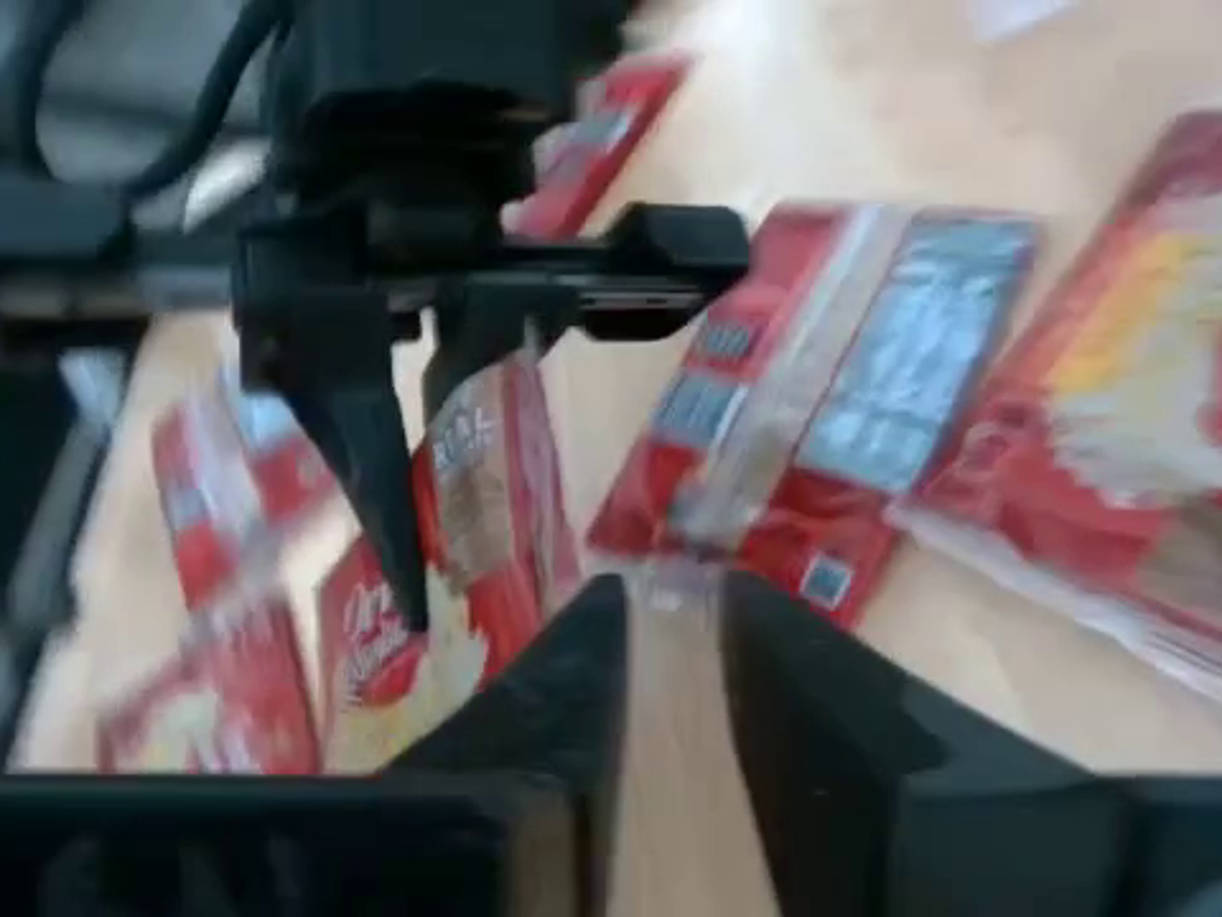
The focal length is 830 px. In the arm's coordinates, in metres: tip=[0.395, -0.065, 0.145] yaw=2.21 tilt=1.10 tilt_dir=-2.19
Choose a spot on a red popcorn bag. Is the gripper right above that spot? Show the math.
Red popcorn bag: pixel (831, 360)
Spot straight below the gripper: (908, 823)
Gap right in the picture ≈ 0.008 m, ignoring height (the point only appears left of the landing spot because of the viewpoint)
Gap up in the picture ≈ 0.148 m
Picture right, in the arm's axes = (cos(yaw), sin(yaw)) = (cos(2.21), sin(2.21)) = (-0.597, 0.803)
Picture up, in the arm's axes = (-sin(yaw), cos(yaw)) = (-0.803, -0.597)
Move = gap right × picture right + gap up × picture up = 0.008 × (-0.597, 0.803) + 0.148 × (-0.803, -0.597) = (-0.124, -0.082) m
Goal = tip + move = (0.395, -0.065) + (-0.124, -0.082) = (0.271, -0.147) m
Length of the move = √((-0.124)² + (-0.082)²) = 0.149 m
Lined up (within 0.02 m)? 0.149 ≥ 0.02, so no
